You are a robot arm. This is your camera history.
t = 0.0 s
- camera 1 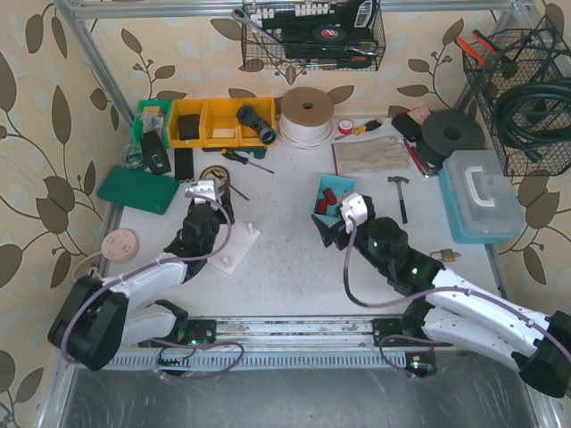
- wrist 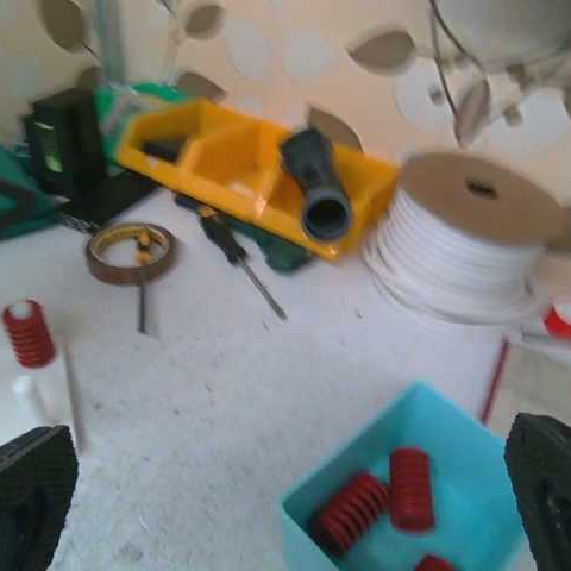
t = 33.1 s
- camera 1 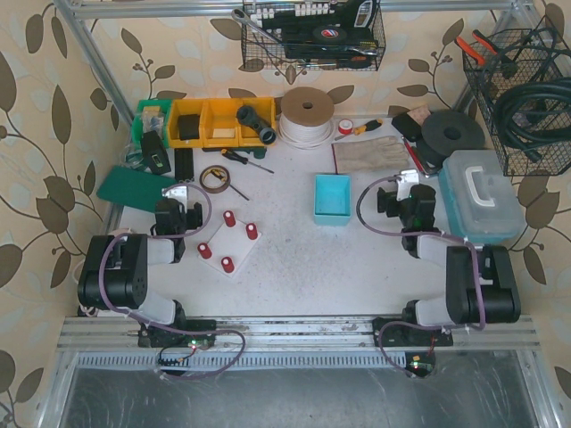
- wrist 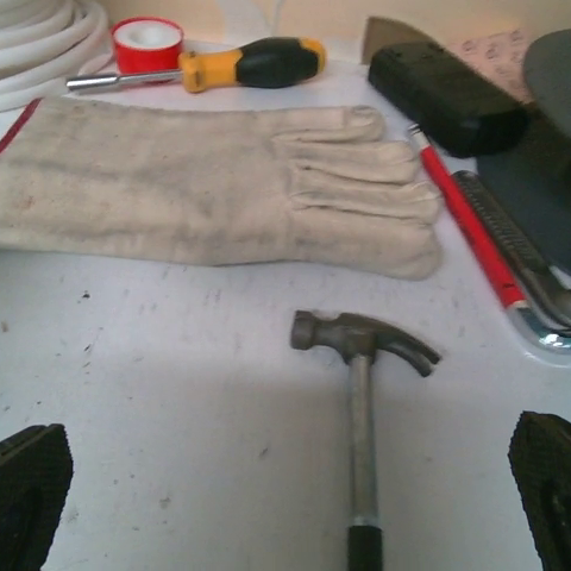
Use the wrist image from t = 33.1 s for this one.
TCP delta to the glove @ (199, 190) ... Left 4 centimetres; up 1 centimetre; forward 16 centimetres
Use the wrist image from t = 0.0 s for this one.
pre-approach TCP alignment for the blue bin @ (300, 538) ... Right 1 centimetre; down 16 centimetres
